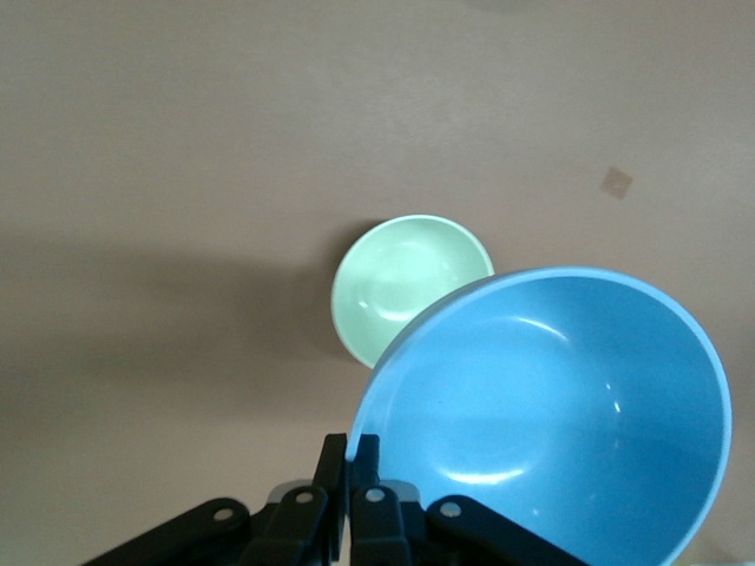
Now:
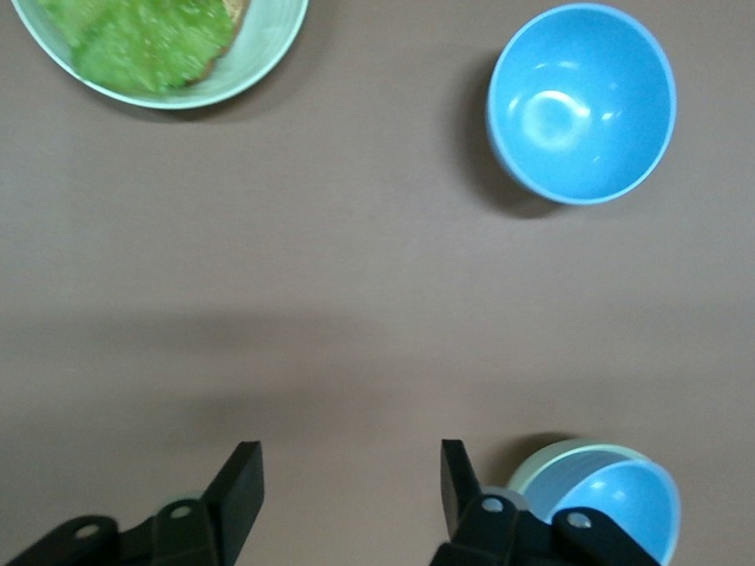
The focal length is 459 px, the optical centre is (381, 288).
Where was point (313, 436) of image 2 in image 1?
[161, 180]
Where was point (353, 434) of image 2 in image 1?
[205, 185]
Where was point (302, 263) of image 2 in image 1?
out of view
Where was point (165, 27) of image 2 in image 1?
out of view
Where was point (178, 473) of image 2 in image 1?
[4, 195]
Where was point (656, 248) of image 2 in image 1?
[531, 52]
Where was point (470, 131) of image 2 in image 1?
out of view
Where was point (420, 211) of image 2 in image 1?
out of view
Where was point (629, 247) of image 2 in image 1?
[506, 44]
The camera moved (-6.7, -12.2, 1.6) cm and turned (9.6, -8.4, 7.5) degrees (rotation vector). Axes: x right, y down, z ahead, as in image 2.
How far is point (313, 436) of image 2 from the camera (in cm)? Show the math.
Match in image 1: (161, 180)
Lens distortion: small
Corrected for the turn = (161, 180) rotated by (-9.6, 8.4, -7.5) degrees = (236, 285)
Parallax in y = 285 - 436 = -151 px
Pixels from centre = 285 - 288 = -3 px
Depth = (focal length · move down - pixels from centre · move ahead) / parallax = (459 · (-12.2) - (-3) · 1.6) / (-151) = (-5599.8 - (-4.8)) / (-151) = -5595 / (-151) = 37.1 cm
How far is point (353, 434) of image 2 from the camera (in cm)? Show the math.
Match in image 1: (205, 185)
Lens distortion: small
Corrected for the turn = (205, 185) rotated by (-9.6, 8.4, -7.5) degrees = (275, 284)
Parallax in y = 284 - 434 = -150 px
Pixels from centre = 284 - 288 = -4 px
Depth = (focal length · move down - pixels from centre · move ahead) / parallax = (459 · (-12.2) - (-4) · 1.6) / (-150) = (-5599.8 - (-6.4)) / (-150) = -5593.4 / (-150) = 37.3 cm
